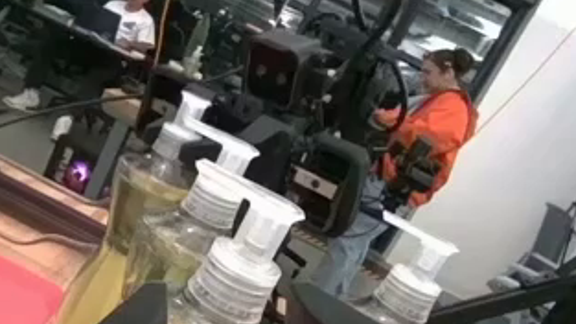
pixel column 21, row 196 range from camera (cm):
70.4
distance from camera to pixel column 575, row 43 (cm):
409.1
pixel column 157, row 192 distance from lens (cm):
30.3
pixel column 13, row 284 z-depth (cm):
43.5
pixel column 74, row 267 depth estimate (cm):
63.8
